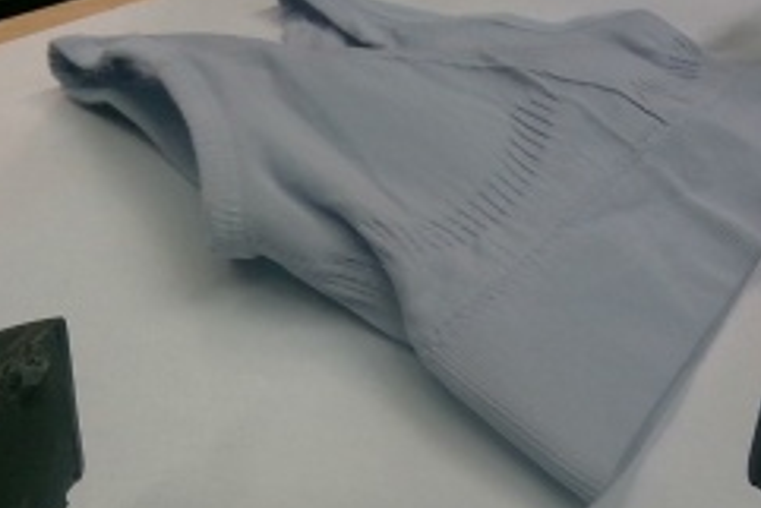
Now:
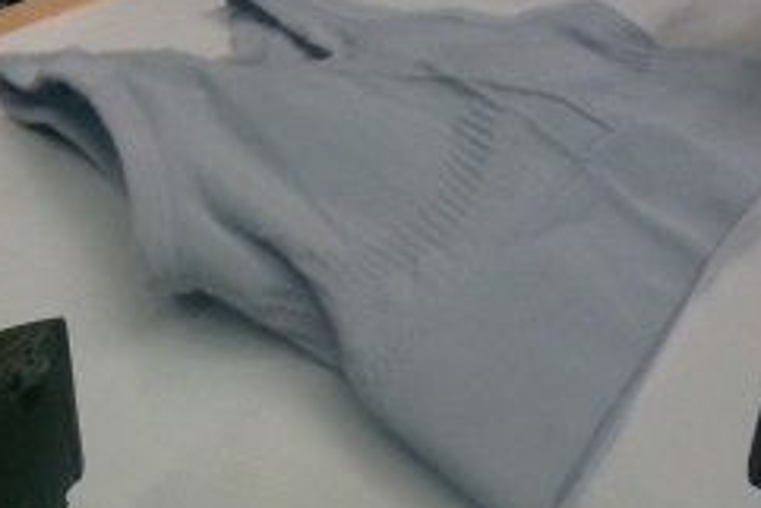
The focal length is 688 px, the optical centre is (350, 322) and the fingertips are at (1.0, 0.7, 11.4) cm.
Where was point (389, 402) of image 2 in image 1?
[453, 364]
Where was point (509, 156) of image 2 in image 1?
[566, 143]
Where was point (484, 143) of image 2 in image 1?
[542, 130]
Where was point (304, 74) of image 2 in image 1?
[366, 59]
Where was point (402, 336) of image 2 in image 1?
[465, 303]
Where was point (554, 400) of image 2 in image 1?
[613, 373]
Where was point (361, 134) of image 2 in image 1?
[421, 116]
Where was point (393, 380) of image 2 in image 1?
[456, 344]
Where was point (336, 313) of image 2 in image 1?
[400, 279]
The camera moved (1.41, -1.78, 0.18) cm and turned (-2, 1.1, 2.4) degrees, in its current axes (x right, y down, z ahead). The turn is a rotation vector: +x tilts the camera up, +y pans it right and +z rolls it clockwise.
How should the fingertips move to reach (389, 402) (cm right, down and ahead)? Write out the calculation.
Same point in image 1: (453, 364)
Lens distortion: small
Corrected for the turn = (453, 364) rotated by (2, -1.1, -2.4) degrees = (441, 336)
Shift in y = 336 - 402 = -66 px
Pixels from centre = 336 - 322 = 14 px
Depth = (focal length * move down - pixels from centre * move ahead) / shift = (688 * (-1.78) - 14 * 0.18) / (-66) = (-1224.64 - 2.52) / (-66) = -1227.16 / (-66) = 18.6 cm
Right of the camera = (x - centre x) * depth / focal length = (389 - 350) * 18.6 / 688 = 1.1 cm
Down from the camera = (y - centre y) * depth / focal length = (402 - 322) * 18.6 / 688 = 2.2 cm
From the fingertips = (right, down, depth) - fingertips = (1.1, 2.2, 18.6) - (1.0, 0.7, 11.4) = (0.1, 1.5, 7.2) cm
Between the fingers? no
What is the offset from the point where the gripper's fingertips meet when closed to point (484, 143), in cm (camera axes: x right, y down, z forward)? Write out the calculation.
Same point in image 1: (542, 130)
Lens distortion: small
Corrected for the turn = (542, 130) rotated by (2, -1.1, -2.4) degrees = (521, 97)
Shift in y = 97 - 143 = -46 px
Pixels from centre = 97 - 322 = -225 px
Depth = (focal length * move down - pixels from centre * move ahead) / shift = (688 * (-1.78) - (-225) * 0.18) / (-46) = (-1224.64 - (-40.5)) / (-46) = -1184.14 / (-46) = 25.7 cm
Right of the camera = (x - centre x) * depth / focal length = (484 - 350) * 25.7 / 688 = 5.0 cm
Down from the camera = (y - centre y) * depth / focal length = (143 - 322) * 25.7 / 688 = -6.7 cm
From the fingertips = (right, down, depth) - fingertips = (5.0, -6.7, 25.7) - (1.0, 0.7, 11.4) = (4.0, -7.4, 14.3) cm
Between the fingers? no
